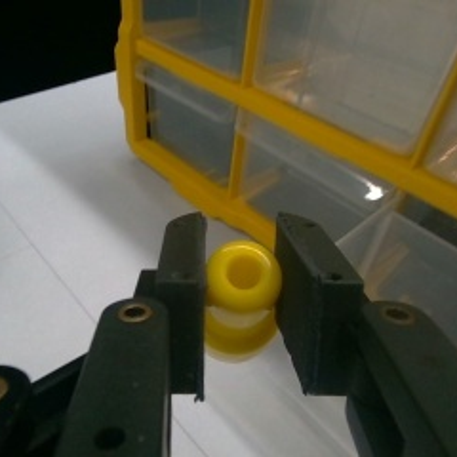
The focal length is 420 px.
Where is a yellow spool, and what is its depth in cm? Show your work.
Location: (244, 277)
Edges: (241, 359), (245, 243)
Span in the image = √((245 - 241)² + (359 - 243)²) = 116 px
Actual span ≈ 2.8 cm
Depth = focal length · actual span / span in the image = 420 · 2.8 / 116 = 10.1 cm
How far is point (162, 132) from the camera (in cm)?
38.4
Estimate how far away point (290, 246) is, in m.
0.089
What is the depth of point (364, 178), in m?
0.236
